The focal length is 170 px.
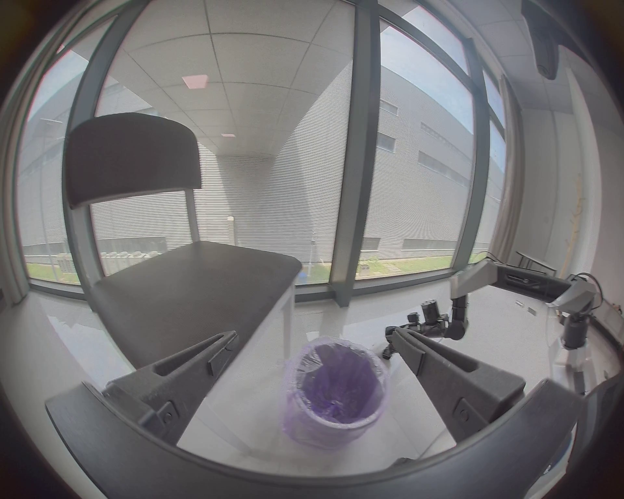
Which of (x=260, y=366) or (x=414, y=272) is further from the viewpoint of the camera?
(x=414, y=272)

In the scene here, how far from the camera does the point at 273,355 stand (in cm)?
55.7

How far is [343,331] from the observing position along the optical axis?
0.71 m

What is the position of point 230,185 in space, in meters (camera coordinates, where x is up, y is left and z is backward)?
(0.278, 0.359, -0.661)

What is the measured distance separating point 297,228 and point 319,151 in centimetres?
38.8

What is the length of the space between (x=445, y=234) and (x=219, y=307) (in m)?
1.66

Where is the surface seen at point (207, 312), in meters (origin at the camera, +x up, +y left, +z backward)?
(-0.080, 0.134, -0.184)

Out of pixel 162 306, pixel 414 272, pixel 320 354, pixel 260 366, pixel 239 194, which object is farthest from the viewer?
pixel 414 272

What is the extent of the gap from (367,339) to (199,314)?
2.304ft

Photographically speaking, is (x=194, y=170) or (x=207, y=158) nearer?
(x=194, y=170)

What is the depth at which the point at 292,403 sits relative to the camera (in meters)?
0.26

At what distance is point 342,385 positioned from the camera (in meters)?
0.37

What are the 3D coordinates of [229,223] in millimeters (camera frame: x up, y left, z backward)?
(120, 378, -712)

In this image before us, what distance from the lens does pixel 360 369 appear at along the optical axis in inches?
14.27

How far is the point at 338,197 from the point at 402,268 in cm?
75.6

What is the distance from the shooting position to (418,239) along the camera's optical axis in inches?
44.47

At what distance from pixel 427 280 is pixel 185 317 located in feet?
5.10

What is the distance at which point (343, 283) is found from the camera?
0.84 metres

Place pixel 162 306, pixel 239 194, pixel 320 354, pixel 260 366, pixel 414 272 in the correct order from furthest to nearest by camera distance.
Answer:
1. pixel 414 272
2. pixel 239 194
3. pixel 260 366
4. pixel 320 354
5. pixel 162 306

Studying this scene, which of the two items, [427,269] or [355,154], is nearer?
[355,154]

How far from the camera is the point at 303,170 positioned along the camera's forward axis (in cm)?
73.8

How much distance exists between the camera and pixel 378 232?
3.236 feet

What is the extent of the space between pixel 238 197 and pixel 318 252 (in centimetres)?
48.7
